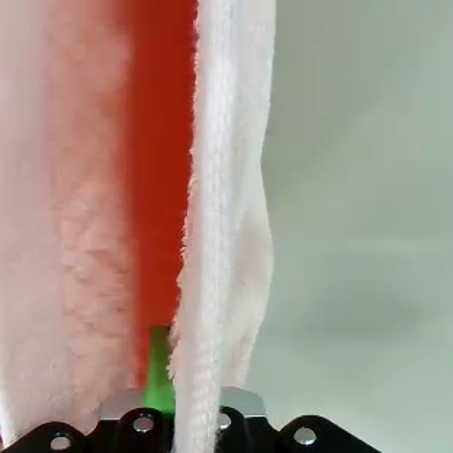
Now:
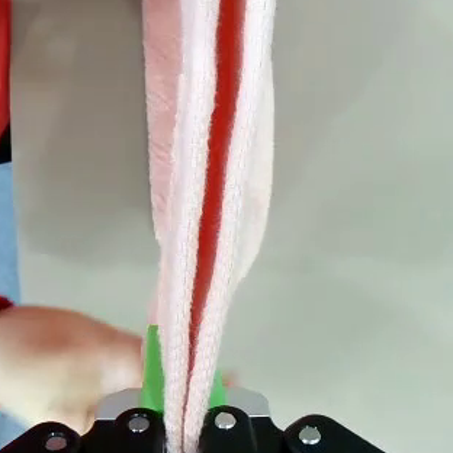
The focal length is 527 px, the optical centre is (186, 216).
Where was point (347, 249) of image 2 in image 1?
[347, 252]
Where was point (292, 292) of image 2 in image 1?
[290, 295]
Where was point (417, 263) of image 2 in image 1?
[421, 268]
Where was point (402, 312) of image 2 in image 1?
[405, 319]
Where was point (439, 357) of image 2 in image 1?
[443, 367]
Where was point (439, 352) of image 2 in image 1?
[443, 361]
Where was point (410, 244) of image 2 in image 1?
[413, 248]
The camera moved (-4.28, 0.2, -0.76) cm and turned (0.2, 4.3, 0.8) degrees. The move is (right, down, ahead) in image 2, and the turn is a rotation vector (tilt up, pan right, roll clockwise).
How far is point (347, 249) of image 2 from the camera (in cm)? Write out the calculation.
Same point in image 1: (347, 252)
Lens distortion: too large to triangulate
Depth ~ 51.2 cm
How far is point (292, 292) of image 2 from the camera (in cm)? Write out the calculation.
Same point in image 1: (290, 295)
Lens distortion: small
Corrected for the turn = (290, 295) rotated by (-0.2, -4.3, -0.8) degrees = (251, 295)
Parallax in x = 251 - 292 = -41 px
Pixels from centre = 251 - 186 = 65 px
Depth = (focal length * move right - pixels from centre * move ahead) / parallax = (527 * (-4.28) - 65 * (-0.76)) / (-41) = (-2255.56 - (-49.4)) / (-41) = -2206.16 / (-41) = 53.8 cm
